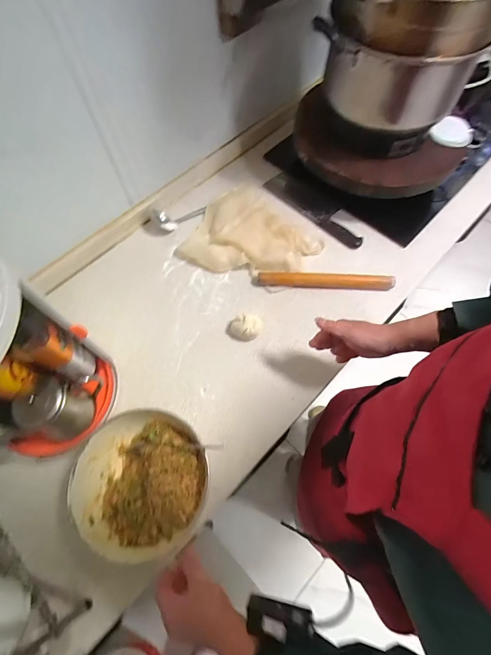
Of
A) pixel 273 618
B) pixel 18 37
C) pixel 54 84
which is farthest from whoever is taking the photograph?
pixel 54 84

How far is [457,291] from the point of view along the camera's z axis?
1460 mm

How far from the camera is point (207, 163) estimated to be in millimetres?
859

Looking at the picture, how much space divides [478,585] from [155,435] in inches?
17.43

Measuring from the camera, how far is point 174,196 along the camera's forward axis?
2.453 feet

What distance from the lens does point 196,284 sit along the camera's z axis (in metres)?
0.70

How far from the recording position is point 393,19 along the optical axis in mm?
414

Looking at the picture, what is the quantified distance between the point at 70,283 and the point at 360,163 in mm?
667

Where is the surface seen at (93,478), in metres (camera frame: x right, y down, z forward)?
(-0.242, 0.240, 0.510)

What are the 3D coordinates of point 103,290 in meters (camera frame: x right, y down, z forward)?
(-0.326, -0.085, 0.734)

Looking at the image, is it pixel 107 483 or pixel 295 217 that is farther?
pixel 295 217

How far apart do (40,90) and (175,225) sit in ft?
1.08

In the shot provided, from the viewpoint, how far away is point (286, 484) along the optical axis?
118.9 cm

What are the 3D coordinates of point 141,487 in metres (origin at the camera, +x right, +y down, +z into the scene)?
(-0.167, 0.256, 0.515)

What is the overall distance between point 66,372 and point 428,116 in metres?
0.76

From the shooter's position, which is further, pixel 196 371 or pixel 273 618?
pixel 196 371

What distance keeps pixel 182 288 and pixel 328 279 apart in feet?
1.00

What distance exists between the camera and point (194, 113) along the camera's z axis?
2.464 feet

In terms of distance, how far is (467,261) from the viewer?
1.43 metres

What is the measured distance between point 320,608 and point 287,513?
0.28m

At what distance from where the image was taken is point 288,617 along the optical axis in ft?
1.12

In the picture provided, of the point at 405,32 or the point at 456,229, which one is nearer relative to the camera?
the point at 405,32

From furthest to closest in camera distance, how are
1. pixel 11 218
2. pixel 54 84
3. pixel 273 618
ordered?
pixel 11 218 > pixel 54 84 > pixel 273 618
